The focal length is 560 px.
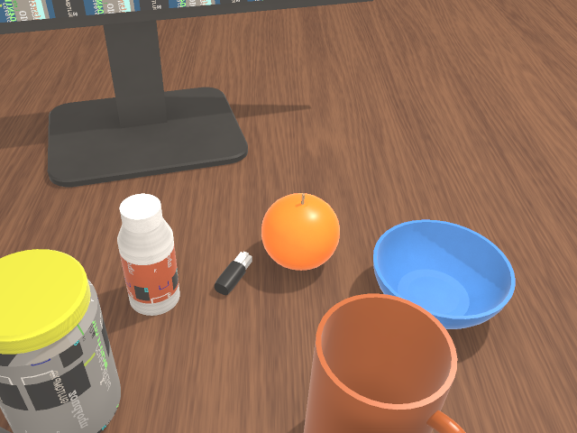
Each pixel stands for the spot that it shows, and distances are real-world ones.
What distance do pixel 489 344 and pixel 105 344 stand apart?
0.29 m

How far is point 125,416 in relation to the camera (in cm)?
38.6

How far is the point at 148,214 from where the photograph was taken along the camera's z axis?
0.40m

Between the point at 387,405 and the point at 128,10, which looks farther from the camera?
the point at 128,10

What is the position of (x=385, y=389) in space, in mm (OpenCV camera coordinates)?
(66, 118, 387)

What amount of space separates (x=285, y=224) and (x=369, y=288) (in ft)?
0.31

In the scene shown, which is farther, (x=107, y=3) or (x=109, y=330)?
(x=107, y=3)

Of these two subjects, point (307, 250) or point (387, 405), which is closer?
point (387, 405)

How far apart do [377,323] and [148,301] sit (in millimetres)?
192

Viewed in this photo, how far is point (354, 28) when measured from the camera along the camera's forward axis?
3.047 feet

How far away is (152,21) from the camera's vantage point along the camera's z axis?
22.95 inches

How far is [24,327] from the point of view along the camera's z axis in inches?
11.45

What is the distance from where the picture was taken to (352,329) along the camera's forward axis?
350 mm

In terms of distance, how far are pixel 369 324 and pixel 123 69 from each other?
414 mm

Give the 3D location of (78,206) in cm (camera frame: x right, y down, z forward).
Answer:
(-21.2, -1.0, 55.5)

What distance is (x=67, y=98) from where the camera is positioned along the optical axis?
0.72m

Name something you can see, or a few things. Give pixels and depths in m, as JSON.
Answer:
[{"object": "monitor", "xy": [135, 67], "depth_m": 0.608}, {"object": "plug", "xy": [233, 273], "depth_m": 0.477}, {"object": "jar", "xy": [41, 343], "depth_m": 0.295}, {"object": "bottle", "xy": [148, 255], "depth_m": 0.411}]

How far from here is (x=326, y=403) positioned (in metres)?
0.30
